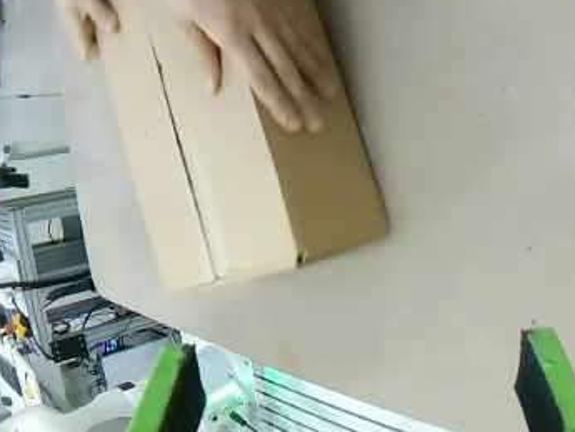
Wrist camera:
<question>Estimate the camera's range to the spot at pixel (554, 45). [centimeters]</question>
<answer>36.0cm</answer>
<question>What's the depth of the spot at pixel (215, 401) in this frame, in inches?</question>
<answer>39.1in</answer>
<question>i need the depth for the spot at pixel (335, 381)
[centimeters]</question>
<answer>61.0cm</answer>
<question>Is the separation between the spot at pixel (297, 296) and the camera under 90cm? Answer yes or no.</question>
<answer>yes</answer>
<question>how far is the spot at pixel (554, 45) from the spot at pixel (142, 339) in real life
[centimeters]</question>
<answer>257.3cm</answer>
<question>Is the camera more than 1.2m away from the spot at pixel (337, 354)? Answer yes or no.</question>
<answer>no</answer>
